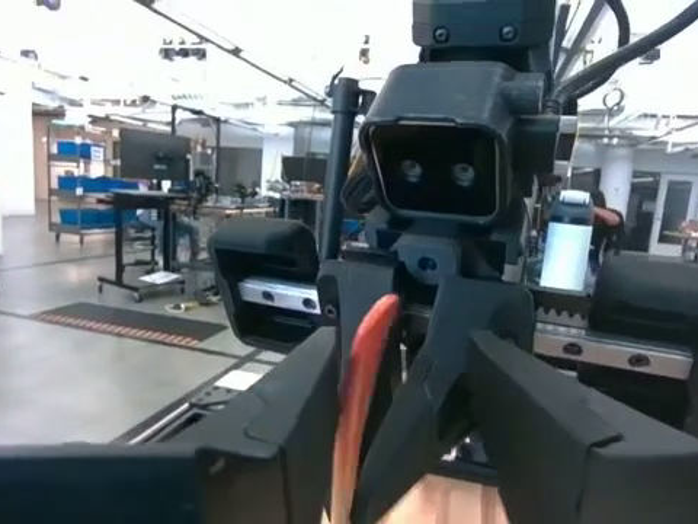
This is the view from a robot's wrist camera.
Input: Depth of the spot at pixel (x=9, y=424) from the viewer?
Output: 214 centimetres
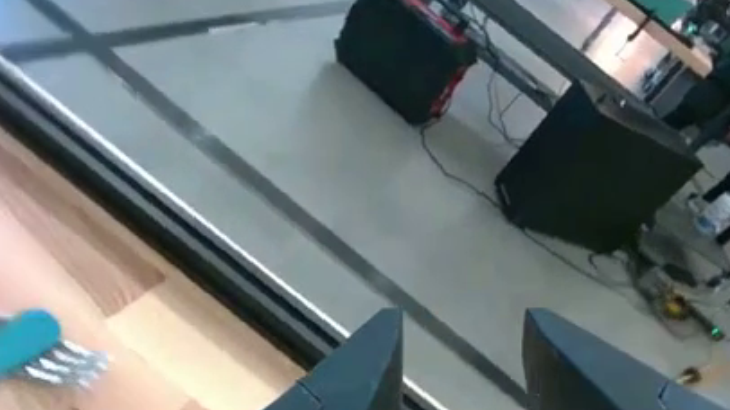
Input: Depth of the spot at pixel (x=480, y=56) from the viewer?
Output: 257 centimetres
